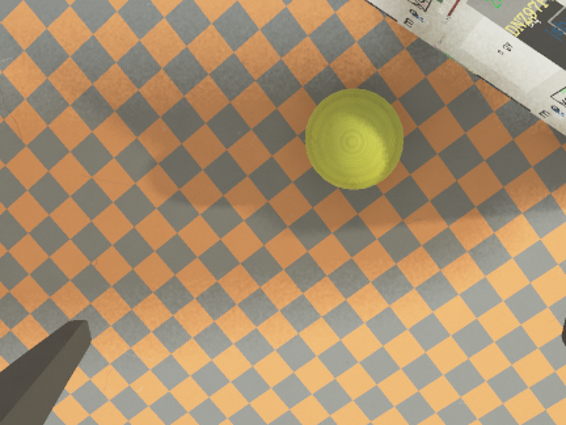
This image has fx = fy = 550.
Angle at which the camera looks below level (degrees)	76
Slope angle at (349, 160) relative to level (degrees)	21
